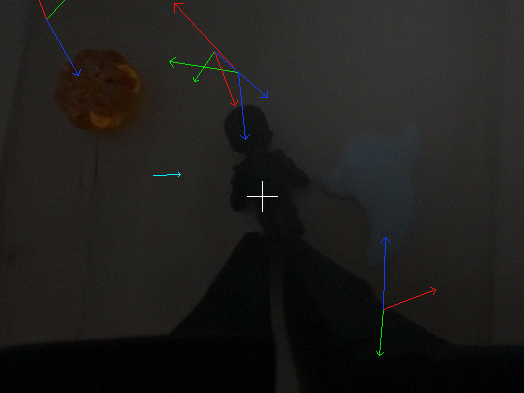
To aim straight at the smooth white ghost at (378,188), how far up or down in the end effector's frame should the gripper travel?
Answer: In the gripper's frame, the smooth white ghost at (378,188) sits relative to its pointing line, up or down, at 0.017 m up.
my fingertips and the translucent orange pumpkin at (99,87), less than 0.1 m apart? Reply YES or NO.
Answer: YES
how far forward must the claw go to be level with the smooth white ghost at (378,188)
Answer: Ignoring sideways offset, the smooth white ghost at (378,188) is ahead of the fingertips along the gripper's pointing direction by 0.005 m.
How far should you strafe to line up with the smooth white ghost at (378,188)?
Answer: The TCP must translate sideways to align with the smooth white ghost at (378,188), by 0.021 m to the right.
